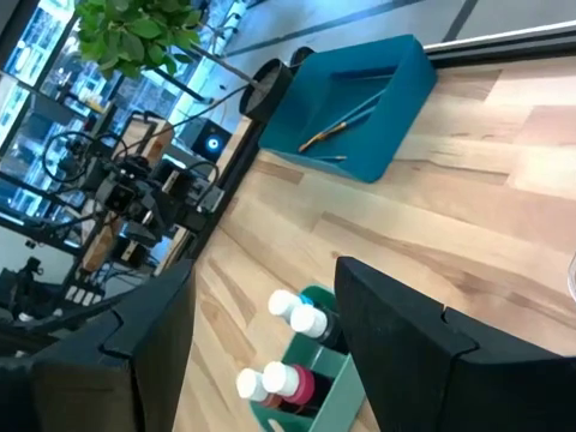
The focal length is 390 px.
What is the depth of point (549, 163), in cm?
33.9
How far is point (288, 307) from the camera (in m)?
0.388
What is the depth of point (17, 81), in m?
4.133
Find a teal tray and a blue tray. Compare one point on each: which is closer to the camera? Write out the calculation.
Teal tray: at (306, 354), depth ~ 44.8 cm
Blue tray: at (323, 96), depth ~ 70.1 cm
Compare the depths: 44.8 < 70.1
Answer: teal tray
